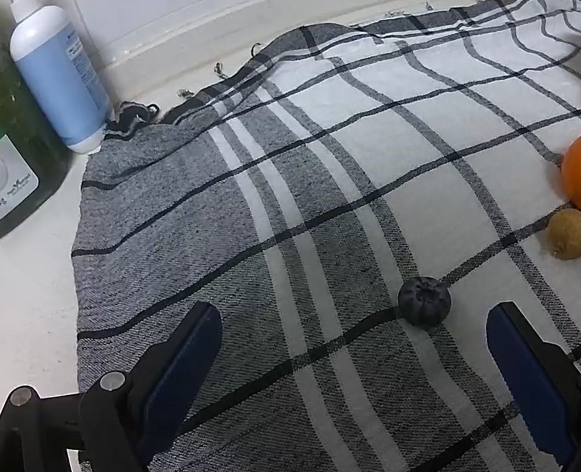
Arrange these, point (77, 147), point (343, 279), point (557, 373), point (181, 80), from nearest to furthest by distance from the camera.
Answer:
point (557, 373)
point (343, 279)
point (77, 147)
point (181, 80)

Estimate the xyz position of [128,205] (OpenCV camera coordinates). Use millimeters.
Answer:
(-109, -18, 229)

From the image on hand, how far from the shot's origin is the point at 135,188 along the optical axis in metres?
0.24

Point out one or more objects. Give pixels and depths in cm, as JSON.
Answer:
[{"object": "white pump bottle", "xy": [56, 75], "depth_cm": 23.6}, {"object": "dark blueberry-like fruit", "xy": [424, 302], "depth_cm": 13.5}]

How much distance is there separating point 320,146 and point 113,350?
167mm

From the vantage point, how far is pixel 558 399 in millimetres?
57

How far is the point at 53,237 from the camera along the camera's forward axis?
0.797ft

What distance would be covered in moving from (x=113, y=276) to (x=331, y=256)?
0.409 feet

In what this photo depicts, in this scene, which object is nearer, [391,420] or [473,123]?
[391,420]

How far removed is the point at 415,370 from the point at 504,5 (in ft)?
1.24

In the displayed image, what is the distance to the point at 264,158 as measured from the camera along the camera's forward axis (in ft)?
0.74

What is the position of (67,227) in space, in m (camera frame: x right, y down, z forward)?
(-0.172, -0.003, 0.246)

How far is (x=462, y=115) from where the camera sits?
0.21m

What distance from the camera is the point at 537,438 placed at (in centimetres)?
6.3

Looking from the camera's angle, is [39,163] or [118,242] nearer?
[118,242]

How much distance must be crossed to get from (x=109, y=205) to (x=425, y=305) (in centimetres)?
20.7

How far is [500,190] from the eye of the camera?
169 mm

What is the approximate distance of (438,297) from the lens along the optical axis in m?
0.13
